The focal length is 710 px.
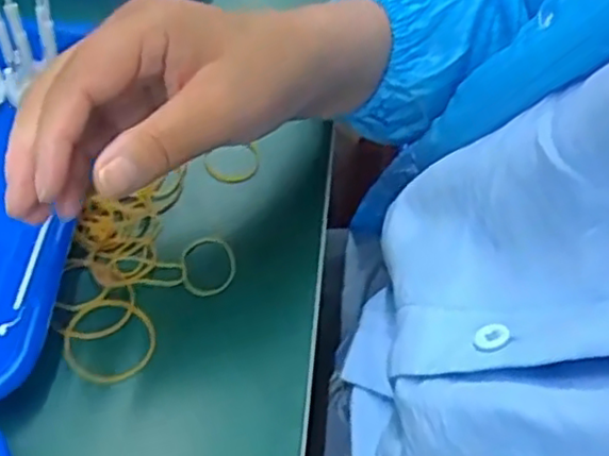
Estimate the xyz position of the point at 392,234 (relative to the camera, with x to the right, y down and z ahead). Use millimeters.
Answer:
(39, 3, 333)

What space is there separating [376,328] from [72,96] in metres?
0.193

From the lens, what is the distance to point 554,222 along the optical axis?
269mm

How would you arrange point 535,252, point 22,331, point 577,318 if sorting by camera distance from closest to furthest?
1. point 577,318
2. point 535,252
3. point 22,331

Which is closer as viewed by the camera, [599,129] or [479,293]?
[599,129]

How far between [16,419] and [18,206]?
10.3cm

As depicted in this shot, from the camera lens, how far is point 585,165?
253 millimetres

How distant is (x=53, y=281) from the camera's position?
0.328 m

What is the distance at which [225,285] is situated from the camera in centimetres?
36.2

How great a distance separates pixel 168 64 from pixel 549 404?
177mm

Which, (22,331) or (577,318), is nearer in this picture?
(577,318)

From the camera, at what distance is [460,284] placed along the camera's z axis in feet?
0.953

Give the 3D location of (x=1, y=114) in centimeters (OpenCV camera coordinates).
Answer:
(-18.4, -7.0, 41.7)

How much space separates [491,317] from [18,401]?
0.669 ft

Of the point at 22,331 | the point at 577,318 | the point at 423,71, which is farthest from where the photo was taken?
the point at 423,71

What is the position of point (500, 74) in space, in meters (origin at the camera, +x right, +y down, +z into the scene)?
(0.080, -0.063, 0.313)

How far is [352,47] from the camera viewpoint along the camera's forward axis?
345 millimetres

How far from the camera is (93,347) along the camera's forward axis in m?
0.331

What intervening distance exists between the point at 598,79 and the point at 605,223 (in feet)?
0.162

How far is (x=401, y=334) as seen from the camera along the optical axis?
0.948 feet

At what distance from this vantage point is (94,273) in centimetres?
35.5

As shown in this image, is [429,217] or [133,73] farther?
[429,217]

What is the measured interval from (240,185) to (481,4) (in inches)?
5.98
